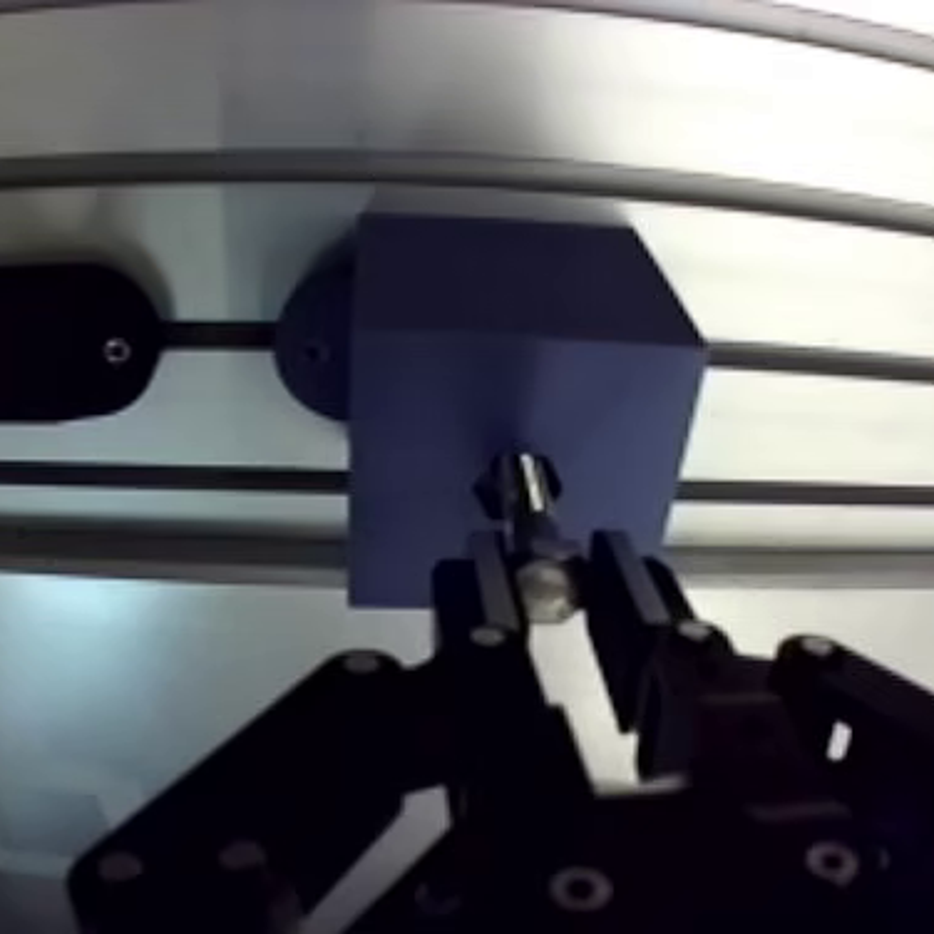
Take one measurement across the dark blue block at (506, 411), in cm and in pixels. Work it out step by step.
Physical size ~ 7.3 cm
Endpoints: (351, 411), (691, 411)
Size in pixels = 691 - 351 = 340 px
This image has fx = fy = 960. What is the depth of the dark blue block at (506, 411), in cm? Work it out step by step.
Distance from the camera = focal length * physical size / size in pixels = 960 * 7.3 / 340 = 20.6 cm
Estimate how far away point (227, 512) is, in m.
0.303
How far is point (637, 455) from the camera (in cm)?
20.5
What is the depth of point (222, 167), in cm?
24.3
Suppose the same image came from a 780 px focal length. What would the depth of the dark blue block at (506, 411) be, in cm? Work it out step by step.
Distance from the camera = focal length * physical size / size in pixels = 780 * 7.3 / 340 = 16.7 cm
